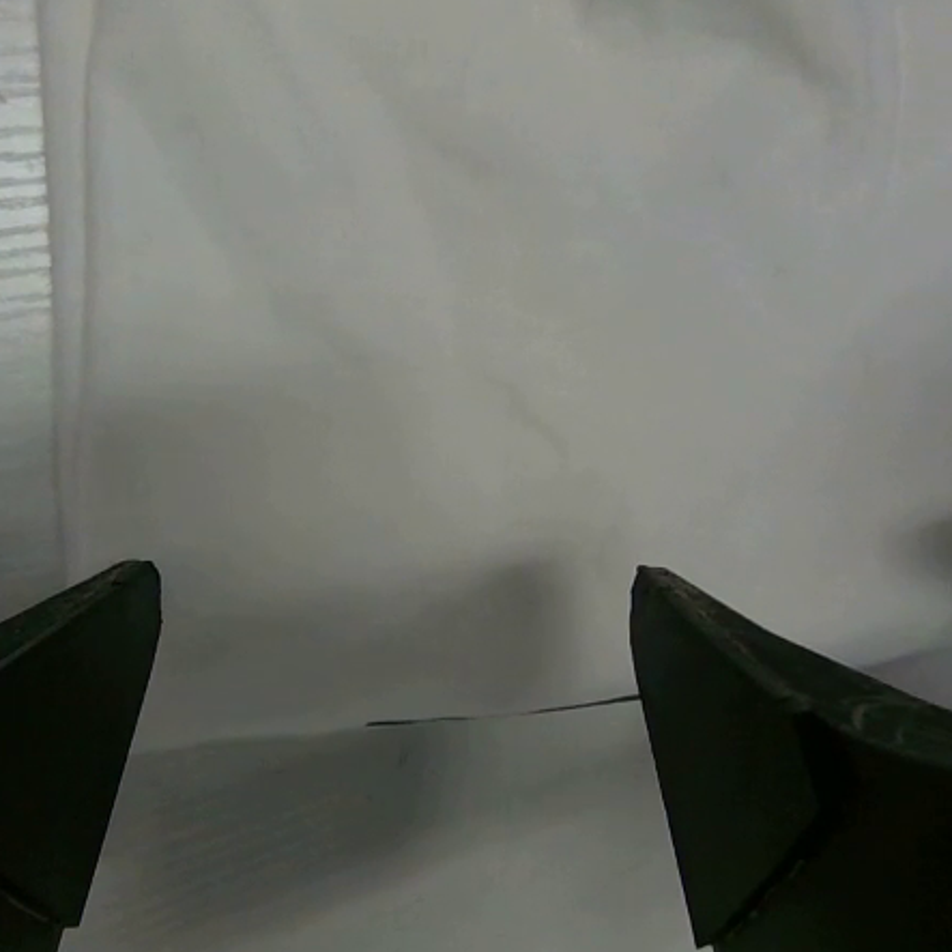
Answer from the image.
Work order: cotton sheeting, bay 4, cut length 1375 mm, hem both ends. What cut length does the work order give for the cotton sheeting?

The cut length is 1375 mm.

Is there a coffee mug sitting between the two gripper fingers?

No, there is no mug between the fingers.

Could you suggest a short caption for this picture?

Open dark gripper over pale fabric

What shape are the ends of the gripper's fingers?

They taper to narrow, slightly blunt tips.

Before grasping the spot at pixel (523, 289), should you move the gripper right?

Yes.

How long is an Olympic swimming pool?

50 metres

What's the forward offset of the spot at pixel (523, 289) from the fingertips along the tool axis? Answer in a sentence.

I'd say 7.4 cm.

